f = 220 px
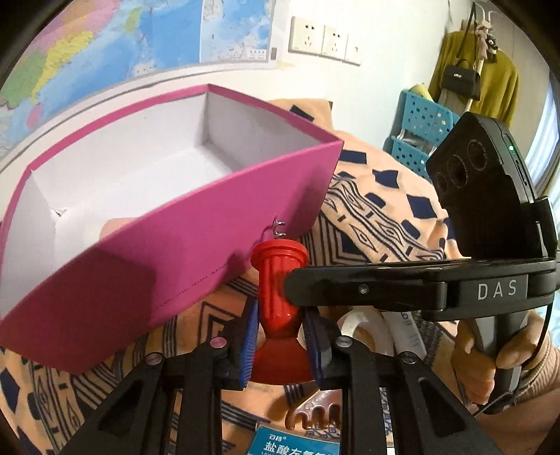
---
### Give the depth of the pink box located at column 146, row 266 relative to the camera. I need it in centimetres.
9.8cm

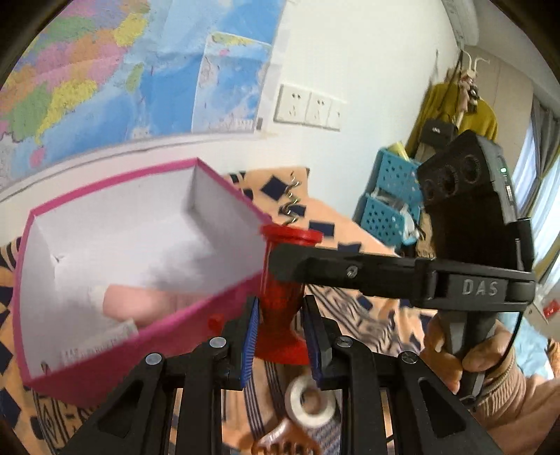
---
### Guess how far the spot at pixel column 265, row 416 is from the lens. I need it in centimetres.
16.7cm

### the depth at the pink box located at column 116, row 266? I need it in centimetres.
24.5cm

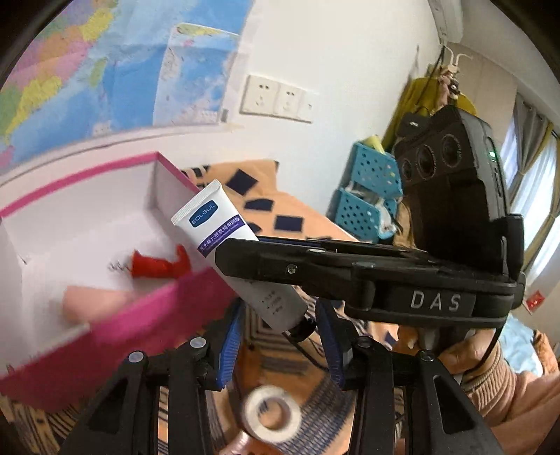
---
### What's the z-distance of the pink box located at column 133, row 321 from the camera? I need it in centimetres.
11.6cm

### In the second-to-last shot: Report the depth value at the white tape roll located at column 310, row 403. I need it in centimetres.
18.6cm

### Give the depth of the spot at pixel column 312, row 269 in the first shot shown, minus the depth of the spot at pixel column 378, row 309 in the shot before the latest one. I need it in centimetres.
-20.1cm

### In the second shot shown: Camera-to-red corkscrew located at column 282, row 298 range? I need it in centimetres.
11.6cm

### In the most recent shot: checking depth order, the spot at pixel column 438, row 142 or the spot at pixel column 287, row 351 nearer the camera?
The spot at pixel column 438, row 142

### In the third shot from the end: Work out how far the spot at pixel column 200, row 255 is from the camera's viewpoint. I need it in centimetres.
12.6cm

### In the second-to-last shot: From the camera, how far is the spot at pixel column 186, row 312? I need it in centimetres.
13.4cm

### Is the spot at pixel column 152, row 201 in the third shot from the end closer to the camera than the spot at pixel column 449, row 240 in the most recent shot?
Nope

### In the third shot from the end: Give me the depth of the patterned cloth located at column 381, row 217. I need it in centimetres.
25.8cm

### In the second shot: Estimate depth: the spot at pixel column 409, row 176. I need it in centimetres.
71.4cm

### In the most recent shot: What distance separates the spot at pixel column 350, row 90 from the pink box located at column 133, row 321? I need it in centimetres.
78.2cm

